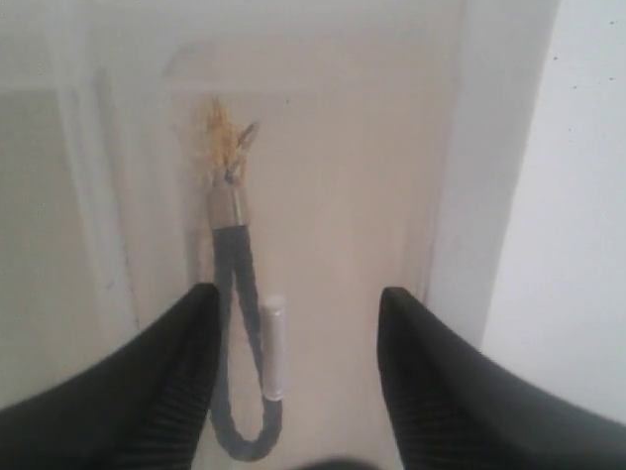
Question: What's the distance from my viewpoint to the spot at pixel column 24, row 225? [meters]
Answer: 0.126m

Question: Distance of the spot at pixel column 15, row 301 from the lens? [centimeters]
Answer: 13.4cm

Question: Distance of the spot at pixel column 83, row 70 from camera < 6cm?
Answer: No

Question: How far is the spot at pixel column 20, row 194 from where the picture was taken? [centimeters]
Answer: 12.2cm

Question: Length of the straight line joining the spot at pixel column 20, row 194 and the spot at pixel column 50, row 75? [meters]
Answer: 0.031m

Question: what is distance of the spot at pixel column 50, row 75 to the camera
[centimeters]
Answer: 11.2cm

